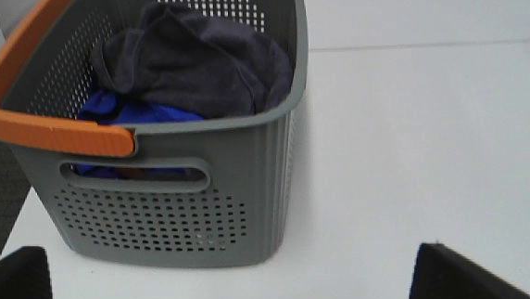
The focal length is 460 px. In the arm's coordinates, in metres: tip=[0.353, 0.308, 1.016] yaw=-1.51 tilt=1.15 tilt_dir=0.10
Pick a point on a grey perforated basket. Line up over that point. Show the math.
Grey perforated basket: pixel (179, 206)
Spot straight below the gripper: below the image
Gap right in the image ≈ -0.053 m
Gap up in the image ≈ 0.179 m
Image right, in the arm's axes = (cos(yaw), sin(yaw)) = (cos(-1.51), sin(-1.51)) = (0.061, -0.998)
Image up, in the arm's axes = (-sin(yaw), cos(yaw)) = (0.998, 0.061)
Move = gap right * image right + gap up * image up = -0.053 * (0.061, -0.998) + 0.179 * (0.998, 0.061) = (0.175, 0.064) m
New position = tip + move = (0.353, 0.308) + (0.175, 0.064) = (0.528, 0.372) m
Distance to move = sqrt(0.175^2 + 0.064^2) = 0.186 m
Lined up before the move (within 0.02 m)? 0.186 >= 0.02, so no
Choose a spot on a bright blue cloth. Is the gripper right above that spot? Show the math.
Bright blue cloth: pixel (123, 115)
Spot straight below the gripper: below the image
Gap right in the image ≈ -0.136 m
Gap up in the image ≈ 0.348 m
Image right, in the arm's axes = (cos(yaw), sin(yaw)) = (cos(-1.51), sin(-1.51)) = (0.061, -0.998)
Image up, in the arm's axes = (-sin(yaw), cos(yaw)) = (0.998, 0.061)
Move = gap right * image right + gap up * image up = -0.136 * (0.061, -0.998) + 0.348 * (0.998, 0.061) = (0.339, 0.157) m
New position = tip + move = (0.353, 0.308) + (0.339, 0.157) = (0.692, 0.465) m
Distance to move = sqrt(0.339^2 + 0.157^2) = 0.374 m
Lined up (within 0.02 m)? 0.374 >= 0.02, so no
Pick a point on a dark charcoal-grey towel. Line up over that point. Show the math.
Dark charcoal-grey towel: pixel (192, 60)
Spot straight below the gripper: below the image
Gap right in the image ≈ -0.054 m
Gap up in the image ≈ 0.391 m
Image right, in the arm's axes = (cos(yaw), sin(yaw)) = (cos(-1.51), sin(-1.51)) = (0.061, -0.998)
Image up, in the arm's axes = (-sin(yaw), cos(yaw)) = (0.998, 0.061)
Move = gap right * image right + gap up * image up = -0.054 * (0.061, -0.998) + 0.391 * (0.998, 0.061) = (0.387, 0.078) m
New position = tip + move = (0.353, 0.308) + (0.387, 0.078) = (0.740, 0.386) m
Distance to move = sqrt(0.387^2 + 0.078^2) = 0.395 m
Lined up before the move (within 0.02 m)? 0.395 >= 0.02, so no
